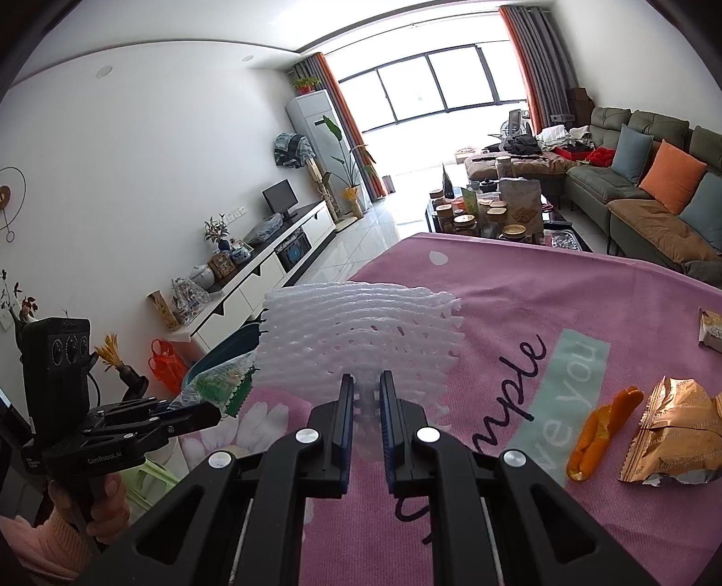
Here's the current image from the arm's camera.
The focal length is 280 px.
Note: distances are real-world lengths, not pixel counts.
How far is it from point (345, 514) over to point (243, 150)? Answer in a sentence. Taking depth into account, point (345, 514) and point (243, 150) are 289.2 cm apart.
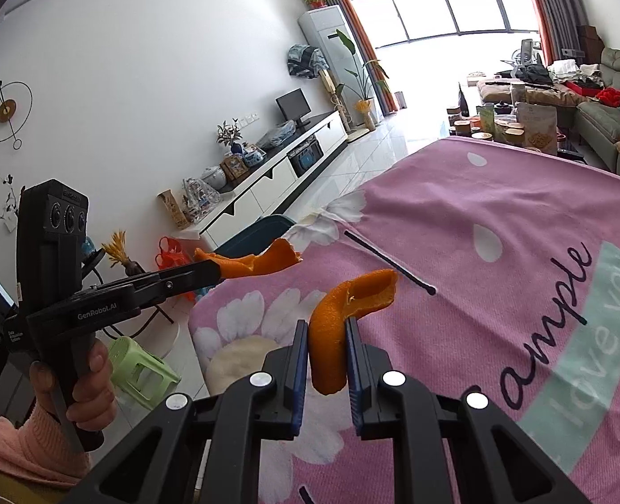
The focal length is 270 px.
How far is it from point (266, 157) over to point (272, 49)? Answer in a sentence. Taking depth into account, point (266, 157) and point (272, 49) are 141.2 cm apart.
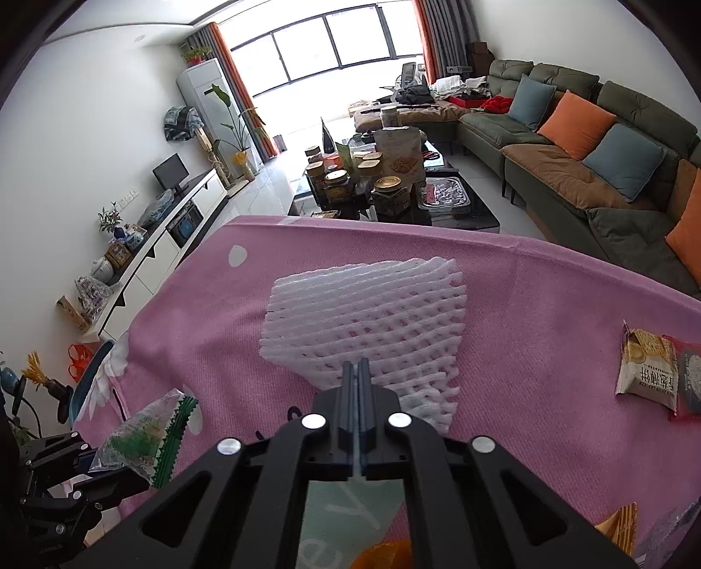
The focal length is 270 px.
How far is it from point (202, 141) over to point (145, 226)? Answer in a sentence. Taking depth into account, point (202, 141) and point (145, 226) are 126.1 cm apart.
